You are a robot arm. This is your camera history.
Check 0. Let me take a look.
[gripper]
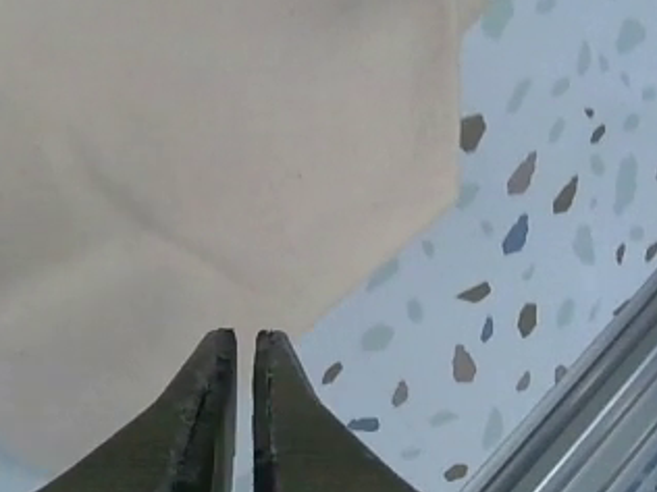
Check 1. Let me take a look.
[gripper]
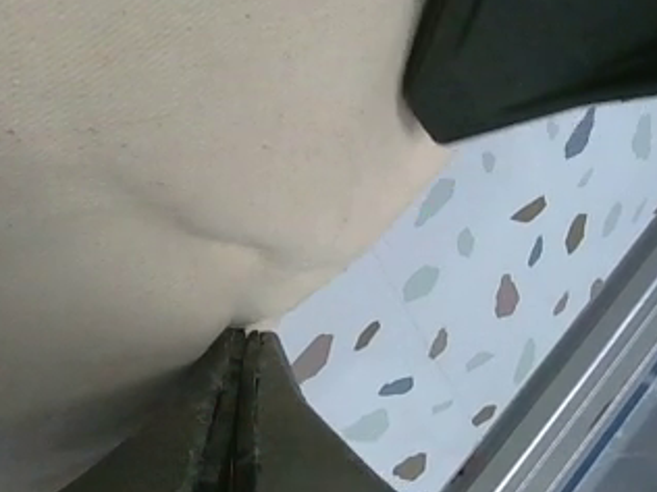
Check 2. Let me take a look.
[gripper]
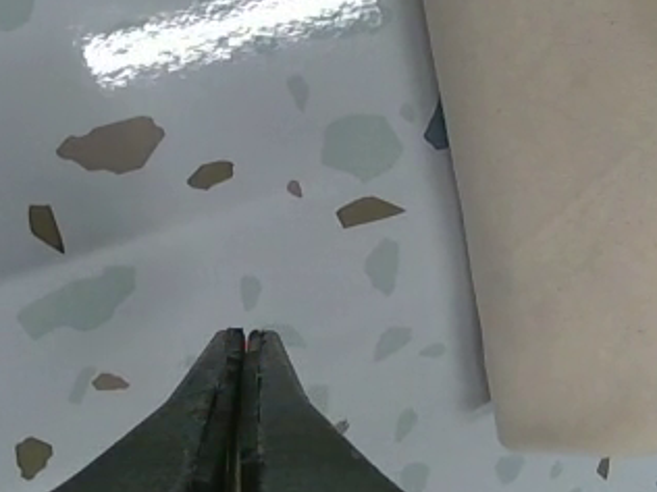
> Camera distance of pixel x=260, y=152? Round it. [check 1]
5 inches
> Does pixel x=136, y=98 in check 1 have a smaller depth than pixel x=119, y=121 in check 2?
Yes
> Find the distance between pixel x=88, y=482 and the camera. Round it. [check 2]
3 inches
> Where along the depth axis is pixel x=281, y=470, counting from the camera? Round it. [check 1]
3 inches
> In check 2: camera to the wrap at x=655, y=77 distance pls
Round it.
7 inches
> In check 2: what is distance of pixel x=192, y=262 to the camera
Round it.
7 inches
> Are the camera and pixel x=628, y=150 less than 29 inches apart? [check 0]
Yes
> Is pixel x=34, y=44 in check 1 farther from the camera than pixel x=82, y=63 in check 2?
No
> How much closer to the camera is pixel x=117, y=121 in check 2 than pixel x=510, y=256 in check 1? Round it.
4 inches
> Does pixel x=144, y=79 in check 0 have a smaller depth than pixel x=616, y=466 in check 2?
Yes
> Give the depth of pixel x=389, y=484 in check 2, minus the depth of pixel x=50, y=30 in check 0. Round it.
-4 inches
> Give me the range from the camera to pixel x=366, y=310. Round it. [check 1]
9 inches
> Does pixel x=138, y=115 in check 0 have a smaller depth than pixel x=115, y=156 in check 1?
No
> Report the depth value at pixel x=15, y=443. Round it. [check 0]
10 inches
